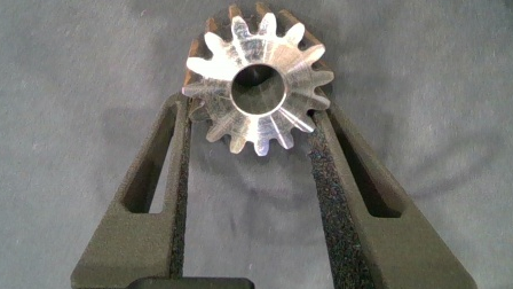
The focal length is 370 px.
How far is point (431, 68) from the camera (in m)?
0.134
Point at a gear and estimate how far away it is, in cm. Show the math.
Location: (241, 102)
Endpoints: (206, 112), (324, 48)
Apparent size = √((324 − 206)² + (112 − 48)²) = 134 px
Real size ≈ 4.0 cm
Distance from the camera = focal length × real size / apparent size = 370 × 4.0 / 134 = 11.0 cm
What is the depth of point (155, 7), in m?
0.123
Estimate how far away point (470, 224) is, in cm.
16.2
